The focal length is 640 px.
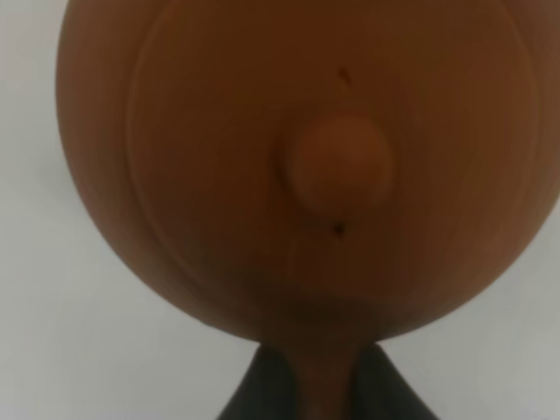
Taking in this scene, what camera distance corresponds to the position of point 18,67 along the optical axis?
0.284 meters

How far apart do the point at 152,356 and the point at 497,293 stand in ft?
0.494

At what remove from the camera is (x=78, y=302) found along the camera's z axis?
29.1 cm

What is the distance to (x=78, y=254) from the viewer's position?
28.6cm

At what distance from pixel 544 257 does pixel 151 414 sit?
183mm

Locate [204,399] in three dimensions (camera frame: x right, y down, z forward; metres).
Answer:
(-0.033, 0.084, 0.286)

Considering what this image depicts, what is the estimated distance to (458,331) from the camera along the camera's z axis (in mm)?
250

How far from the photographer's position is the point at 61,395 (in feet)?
1.004

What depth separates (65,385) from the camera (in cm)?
30.4

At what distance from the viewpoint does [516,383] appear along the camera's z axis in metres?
0.247

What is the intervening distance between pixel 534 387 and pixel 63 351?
20.4cm

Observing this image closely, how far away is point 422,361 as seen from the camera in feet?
0.843

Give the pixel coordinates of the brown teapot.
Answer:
(175,104)

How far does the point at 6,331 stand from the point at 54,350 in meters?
0.025

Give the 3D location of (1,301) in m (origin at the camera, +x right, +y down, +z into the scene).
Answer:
(-0.128, 0.042, 0.302)
